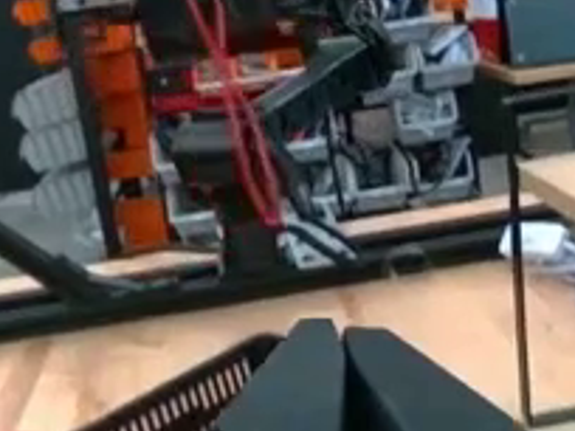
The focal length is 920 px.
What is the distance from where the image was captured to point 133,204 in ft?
9.284

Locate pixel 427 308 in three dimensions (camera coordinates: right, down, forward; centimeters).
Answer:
(10.3, 6.9, 68.2)

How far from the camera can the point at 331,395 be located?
81 mm

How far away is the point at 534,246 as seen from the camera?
2.333 feet

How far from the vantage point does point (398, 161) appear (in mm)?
2406

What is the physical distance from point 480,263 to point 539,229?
0.059 meters

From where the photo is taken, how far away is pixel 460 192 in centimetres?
240.3

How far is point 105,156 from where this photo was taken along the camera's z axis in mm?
2789

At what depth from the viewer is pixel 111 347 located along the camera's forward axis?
2.305ft

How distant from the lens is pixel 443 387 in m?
0.082

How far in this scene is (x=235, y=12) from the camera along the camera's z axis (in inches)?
23.50

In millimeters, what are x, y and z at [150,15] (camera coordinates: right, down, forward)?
(-88, -128, 578)

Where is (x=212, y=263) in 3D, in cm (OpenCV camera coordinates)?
(-6.8, 4.3, 81.9)
